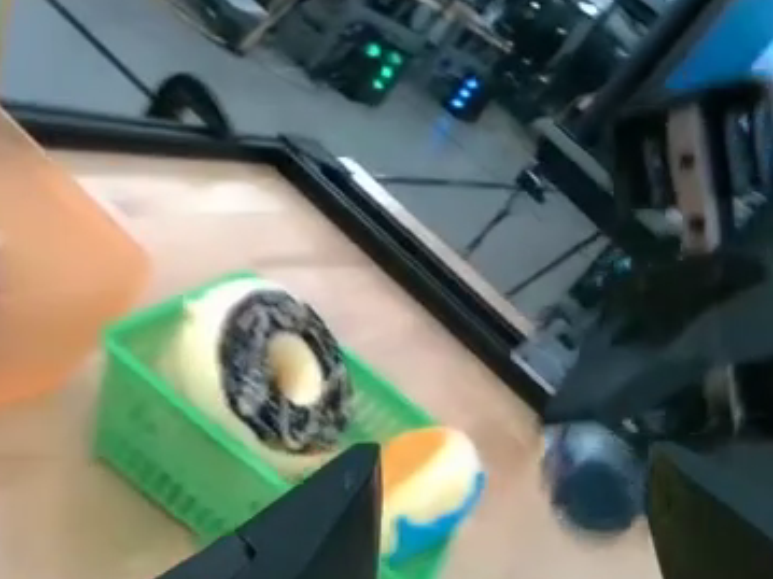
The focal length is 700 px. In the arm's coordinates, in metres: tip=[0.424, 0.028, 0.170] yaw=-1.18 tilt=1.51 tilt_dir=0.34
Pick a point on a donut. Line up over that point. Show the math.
Donut: pixel (283, 366)
Where the gripper would land: below the picture
Offset right in the picture ≈ -0.025 m
Offset up in the picture ≈ 0.158 m
Picture right, in the arm's axes = (cos(yaw), sin(yaw)) = (cos(-1.18), sin(-1.18)) = (0.381, -0.925)
Picture up, in the arm's axes = (-sin(yaw), cos(yaw)) = (0.925, 0.381)
Move = offset right × picture right + offset up × picture up = -0.025 × (0.381, -0.925) + 0.158 × (0.925, 0.381) = (0.137, 0.083) m
Target = tip + move = (0.424, 0.028) + (0.137, 0.083) = (0.561, 0.111) m
Distance to move = √(0.137² + 0.083²) = 0.160 m
Lined up before the move (within 0.02 m)? 0.160 ≥ 0.02, so no
